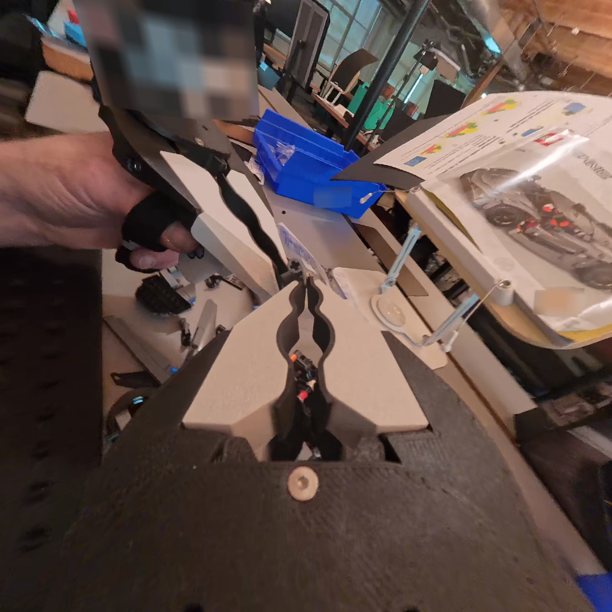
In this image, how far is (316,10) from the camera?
1258 mm

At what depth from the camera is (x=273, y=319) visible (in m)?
0.100

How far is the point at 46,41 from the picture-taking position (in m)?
0.454

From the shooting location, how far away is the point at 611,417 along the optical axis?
0.321 metres

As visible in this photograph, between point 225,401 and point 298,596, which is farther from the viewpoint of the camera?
point 225,401

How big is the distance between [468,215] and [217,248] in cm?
32.0

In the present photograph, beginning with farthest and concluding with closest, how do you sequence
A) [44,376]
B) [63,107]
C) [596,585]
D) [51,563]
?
[63,107], [596,585], [44,376], [51,563]

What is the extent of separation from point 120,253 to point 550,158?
49.0 cm

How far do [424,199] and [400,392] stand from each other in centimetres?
36.7

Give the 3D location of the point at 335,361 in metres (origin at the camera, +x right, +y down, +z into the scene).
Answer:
(0.009, 0.018, 0.082)

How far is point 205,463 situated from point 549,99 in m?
0.676

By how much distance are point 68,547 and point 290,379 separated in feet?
0.172

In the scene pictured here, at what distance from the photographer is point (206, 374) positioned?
0.252ft

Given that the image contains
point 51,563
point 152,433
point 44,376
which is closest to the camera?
point 152,433

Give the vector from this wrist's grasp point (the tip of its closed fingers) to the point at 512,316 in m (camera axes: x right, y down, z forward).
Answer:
(0.219, 0.027, 0.120)

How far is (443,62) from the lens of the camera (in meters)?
1.791

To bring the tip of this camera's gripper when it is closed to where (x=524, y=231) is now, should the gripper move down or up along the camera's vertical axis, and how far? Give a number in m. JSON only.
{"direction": "up", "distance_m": 0.071}

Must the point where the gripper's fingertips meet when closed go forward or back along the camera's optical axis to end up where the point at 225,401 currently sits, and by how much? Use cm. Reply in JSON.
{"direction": "back", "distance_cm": 8.3}

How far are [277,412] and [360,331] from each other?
42mm

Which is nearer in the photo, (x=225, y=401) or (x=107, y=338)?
(x=225, y=401)

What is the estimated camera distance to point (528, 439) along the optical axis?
38.9cm

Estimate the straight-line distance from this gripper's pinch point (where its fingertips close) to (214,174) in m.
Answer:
0.102

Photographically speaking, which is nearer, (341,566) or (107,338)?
(341,566)

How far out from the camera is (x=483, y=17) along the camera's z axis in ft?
14.700

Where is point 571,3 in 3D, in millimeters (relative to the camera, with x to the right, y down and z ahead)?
(4174, -4756, 4043)

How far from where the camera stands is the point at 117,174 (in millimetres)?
146

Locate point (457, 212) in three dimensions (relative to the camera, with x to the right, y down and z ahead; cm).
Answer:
(19.3, -11.9, 32.6)
